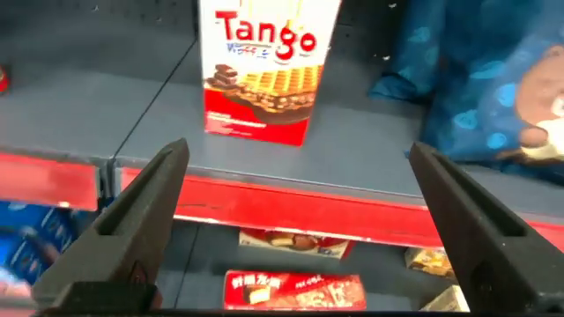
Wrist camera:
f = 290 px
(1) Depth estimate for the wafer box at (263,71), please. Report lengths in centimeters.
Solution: Roughly 23.3 cm.
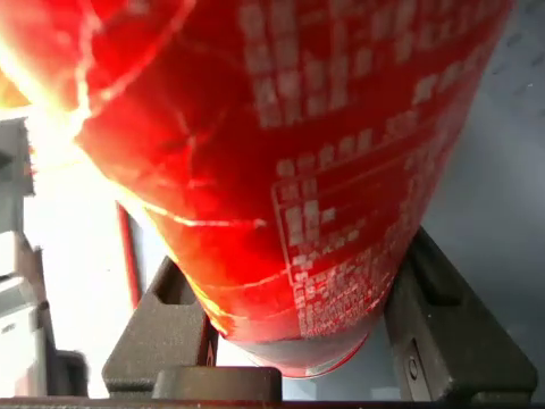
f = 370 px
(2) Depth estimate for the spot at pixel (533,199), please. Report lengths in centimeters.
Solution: Roughly 24.7 cm.
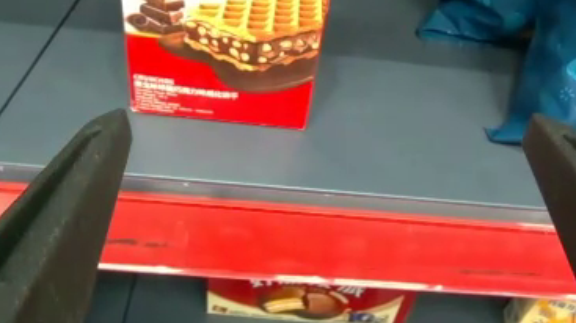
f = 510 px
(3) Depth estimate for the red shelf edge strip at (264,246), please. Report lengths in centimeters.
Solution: Roughly 25.8 cm.
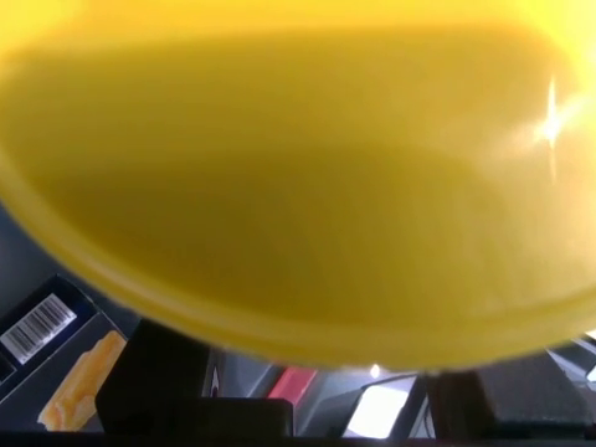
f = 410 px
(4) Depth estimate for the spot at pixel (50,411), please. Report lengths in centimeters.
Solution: Roughly 22.4 cm.
